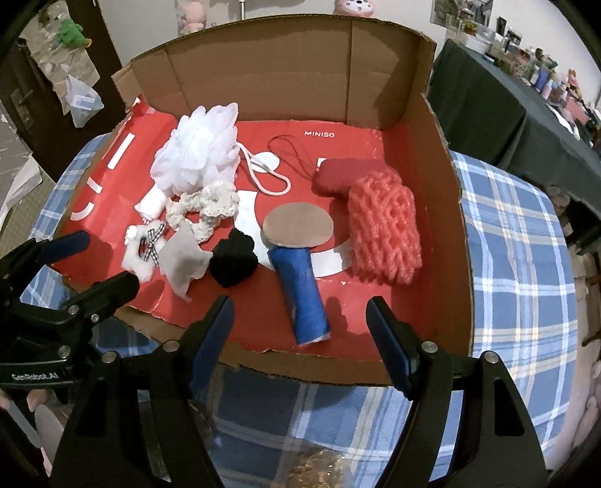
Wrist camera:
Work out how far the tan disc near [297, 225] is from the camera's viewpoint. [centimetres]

Its depth is about 17.4 cm.

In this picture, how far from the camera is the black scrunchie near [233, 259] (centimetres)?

It's about 15.6 cm away.

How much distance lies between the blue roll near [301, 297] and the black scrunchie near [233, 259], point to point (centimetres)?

They're about 5.3 cm apart.

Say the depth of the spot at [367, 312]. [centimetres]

Close to 10.7 cm.

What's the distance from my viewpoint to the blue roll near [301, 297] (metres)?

0.153 m.

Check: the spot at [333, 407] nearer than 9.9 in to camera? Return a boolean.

true

